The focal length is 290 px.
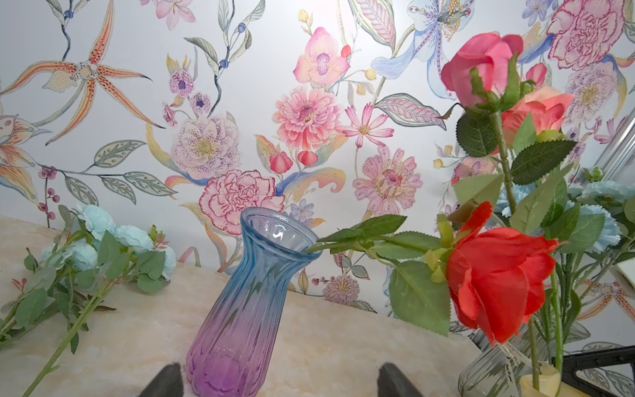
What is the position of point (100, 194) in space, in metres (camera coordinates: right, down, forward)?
(-0.383, -0.007, 0.473)

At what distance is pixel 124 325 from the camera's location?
36.6 cm

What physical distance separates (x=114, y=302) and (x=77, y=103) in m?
0.300

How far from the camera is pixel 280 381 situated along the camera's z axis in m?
0.409

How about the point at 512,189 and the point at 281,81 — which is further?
the point at 281,81

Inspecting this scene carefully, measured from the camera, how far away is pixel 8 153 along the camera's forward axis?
41.7 cm

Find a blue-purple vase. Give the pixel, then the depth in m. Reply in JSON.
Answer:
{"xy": [242, 314], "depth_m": 0.313}

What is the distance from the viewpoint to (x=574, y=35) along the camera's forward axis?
65.4 centimetres

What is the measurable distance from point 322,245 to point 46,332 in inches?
13.65

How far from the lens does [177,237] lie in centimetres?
53.4

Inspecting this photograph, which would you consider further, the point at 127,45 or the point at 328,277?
the point at 328,277

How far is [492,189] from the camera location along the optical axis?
216 mm

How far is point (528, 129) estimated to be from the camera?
0.276 m

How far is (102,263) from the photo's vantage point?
0.367m

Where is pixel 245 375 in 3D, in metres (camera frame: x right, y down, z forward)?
(-0.086, 0.194, 0.324)

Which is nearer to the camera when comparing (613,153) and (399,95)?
(399,95)

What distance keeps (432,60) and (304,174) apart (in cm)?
30.1

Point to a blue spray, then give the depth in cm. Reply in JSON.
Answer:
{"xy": [111, 241], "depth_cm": 38.1}

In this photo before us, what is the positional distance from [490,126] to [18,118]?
2.063 feet
